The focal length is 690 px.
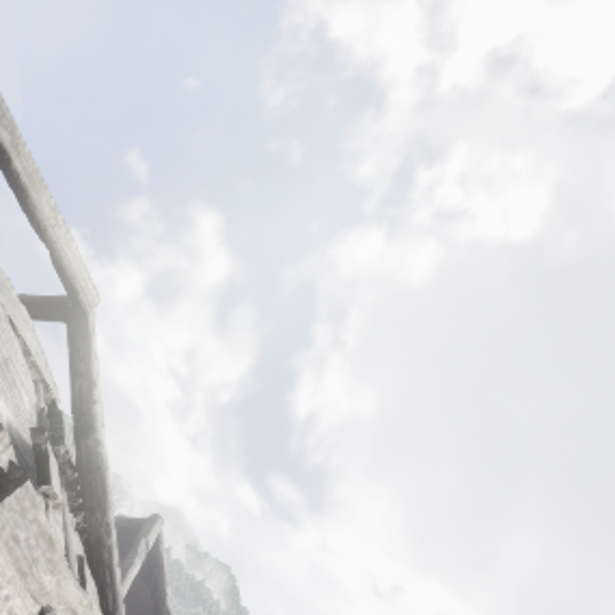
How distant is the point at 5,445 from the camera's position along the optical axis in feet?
20.7

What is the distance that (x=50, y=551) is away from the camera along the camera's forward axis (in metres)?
7.38

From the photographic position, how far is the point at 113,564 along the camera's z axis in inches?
402

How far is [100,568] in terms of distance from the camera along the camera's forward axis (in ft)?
33.1

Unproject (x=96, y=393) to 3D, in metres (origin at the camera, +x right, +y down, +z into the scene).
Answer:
(-3.25, 1.14, 11.67)

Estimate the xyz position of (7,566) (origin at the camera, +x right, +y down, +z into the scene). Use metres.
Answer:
(-2.53, 2.07, 6.81)

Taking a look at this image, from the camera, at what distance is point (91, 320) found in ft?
41.1

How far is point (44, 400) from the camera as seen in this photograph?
9353 millimetres

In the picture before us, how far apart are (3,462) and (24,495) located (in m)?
0.36

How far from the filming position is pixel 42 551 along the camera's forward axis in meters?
7.24

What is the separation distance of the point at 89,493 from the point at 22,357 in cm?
324

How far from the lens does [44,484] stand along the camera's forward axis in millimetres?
7187

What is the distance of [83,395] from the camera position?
37.9ft

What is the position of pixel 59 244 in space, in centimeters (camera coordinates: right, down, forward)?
(-387, -115, 1131)
